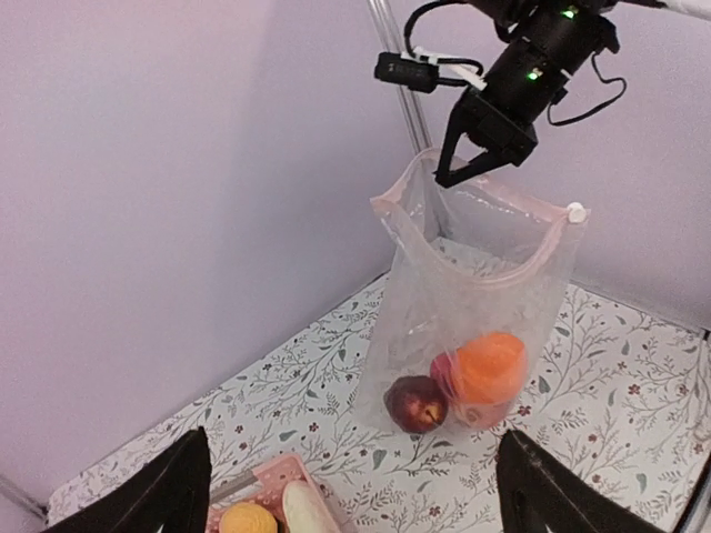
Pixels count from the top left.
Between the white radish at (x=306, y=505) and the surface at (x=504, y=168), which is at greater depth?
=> surface at (x=504, y=168)
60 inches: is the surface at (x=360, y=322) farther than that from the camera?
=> No
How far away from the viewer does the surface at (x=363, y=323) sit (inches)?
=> 28.4
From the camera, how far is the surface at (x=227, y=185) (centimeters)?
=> 62.6
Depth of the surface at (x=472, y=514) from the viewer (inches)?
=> 14.1
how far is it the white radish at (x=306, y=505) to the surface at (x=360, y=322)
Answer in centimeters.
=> 39.1
